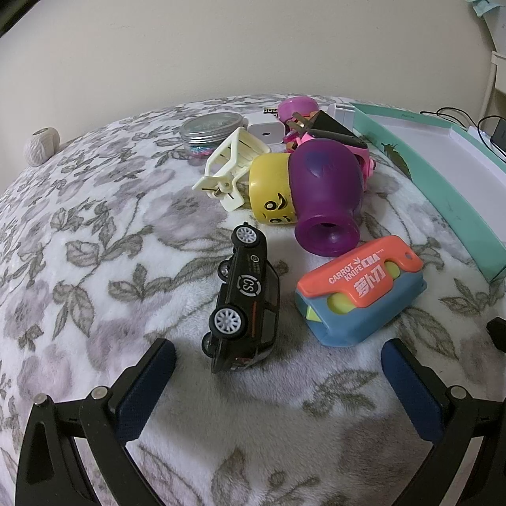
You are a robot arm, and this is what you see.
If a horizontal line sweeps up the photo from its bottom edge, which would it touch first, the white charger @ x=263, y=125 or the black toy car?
The black toy car

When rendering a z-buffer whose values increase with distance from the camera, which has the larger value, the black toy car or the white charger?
The white charger

